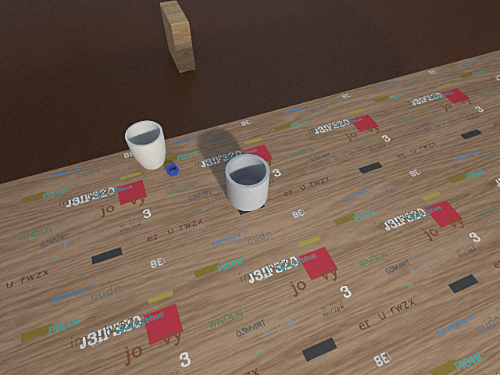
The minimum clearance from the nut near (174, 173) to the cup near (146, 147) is 1.2 cm.
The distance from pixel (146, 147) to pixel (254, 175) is 15.8 cm.
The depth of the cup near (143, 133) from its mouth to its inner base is 5.3 cm.
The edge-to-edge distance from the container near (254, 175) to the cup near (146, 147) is 10.7 cm.
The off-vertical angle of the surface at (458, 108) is 90°.
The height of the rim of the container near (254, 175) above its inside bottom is 5.1 cm.
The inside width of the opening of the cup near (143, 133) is 4.7 cm.
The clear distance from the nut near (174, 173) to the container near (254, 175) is 8.4 cm.
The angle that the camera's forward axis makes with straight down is 37°.
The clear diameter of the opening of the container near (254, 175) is 5.1 cm.
